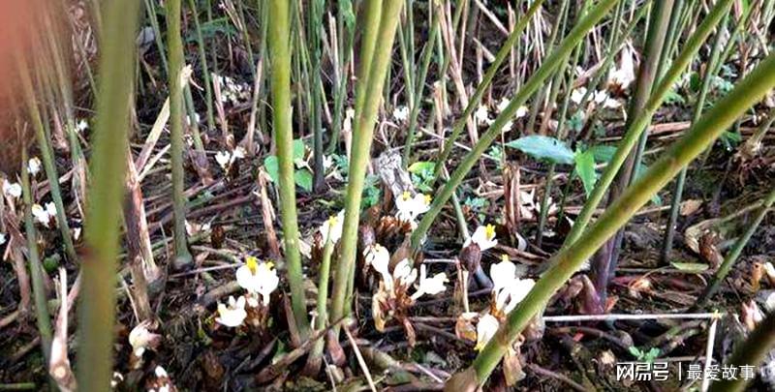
Of the green leaf at 543,148 and the clump of flowers at 497,316, the one in front from the camera's view is the clump of flowers.
Of the white flower at 258,278 and pixel 704,250, the one in front from the camera's view is the white flower at 258,278.
Of pixel 719,222 and the white flower with yellow center at 509,286, the one in front from the camera's view is the white flower with yellow center at 509,286.
Of the green stalk at 695,118 and pixel 710,203, the one in front from the camera's view is the green stalk at 695,118.
